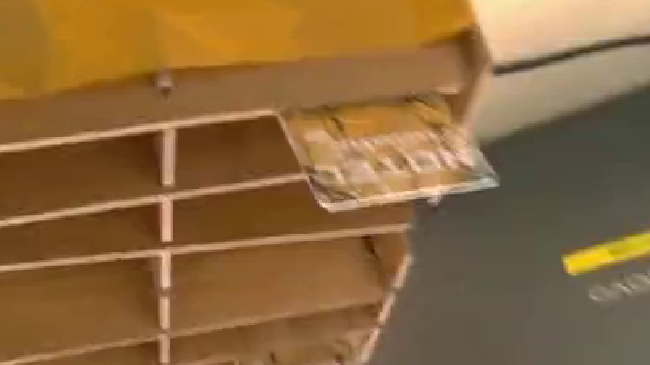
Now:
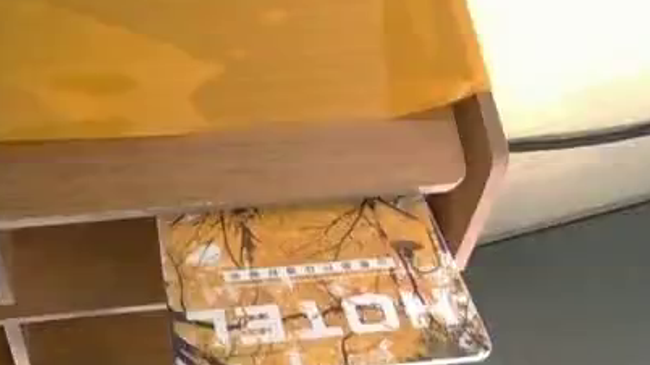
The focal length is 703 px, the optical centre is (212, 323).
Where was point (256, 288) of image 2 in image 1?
[352, 151]
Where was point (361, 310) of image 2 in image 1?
[417, 160]
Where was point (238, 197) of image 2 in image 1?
[327, 99]
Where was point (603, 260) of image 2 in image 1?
[531, 166]
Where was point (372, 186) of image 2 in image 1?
[408, 89]
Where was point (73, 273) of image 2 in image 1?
[206, 162]
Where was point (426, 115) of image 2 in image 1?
[440, 43]
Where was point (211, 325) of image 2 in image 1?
[331, 173]
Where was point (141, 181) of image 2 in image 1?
[267, 91]
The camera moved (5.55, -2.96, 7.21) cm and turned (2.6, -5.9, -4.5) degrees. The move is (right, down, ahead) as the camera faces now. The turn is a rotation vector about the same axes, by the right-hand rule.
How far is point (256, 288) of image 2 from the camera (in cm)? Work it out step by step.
Match in image 1: (352, 151)
Lens distortion: small
Without the rotation = (352, 151) rotated by (-2.6, 5.9, 4.5) degrees = (439, 195)
Parallax in x = 439 − 256 = 183 px
Pixels from centre = 439 − 212 = 227 px
Depth = (focal length × move right − pixels from centre × move ahead) / parallax = (703 × 5.55 − 227 × 7.21) / 183 = (3901.65 − 1636.67) / 183 = 2264.98 / 183 = 12.4 cm
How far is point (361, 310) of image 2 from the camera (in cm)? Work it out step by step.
Match in image 1: (417, 160)
Lens distortion: small
Without the rotation = (417, 160) rotated by (-2.6, 5.9, 4.5) degrees = (507, 208)
Parallax in x = 507 − 361 = 146 px
Pixels from centre = 507 − 212 = 295 px
Depth = (focal length × move right − pixels from centre × move ahead) / parallax = (703 × 5.55 − 295 × 7.21) / 146 = (3901.65 − 2126.95) / 146 = 1774.7 / 146 = 12.2 cm
